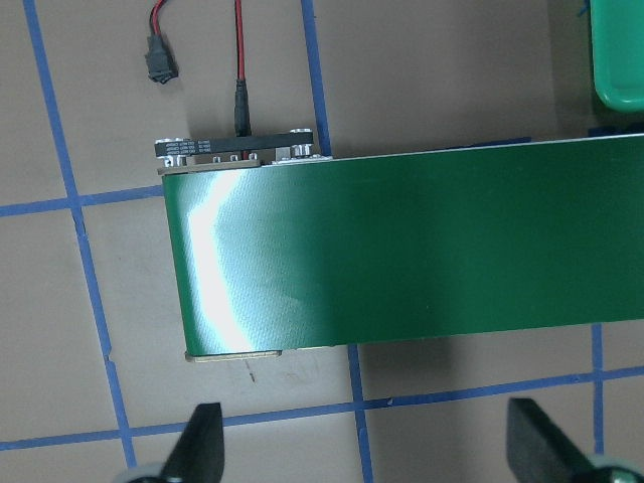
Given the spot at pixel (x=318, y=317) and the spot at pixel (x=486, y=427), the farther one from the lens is the spot at pixel (x=486, y=427).
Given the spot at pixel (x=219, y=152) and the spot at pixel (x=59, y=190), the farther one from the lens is the spot at pixel (x=59, y=190).
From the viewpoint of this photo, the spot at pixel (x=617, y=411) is forty-seven centimetres away.
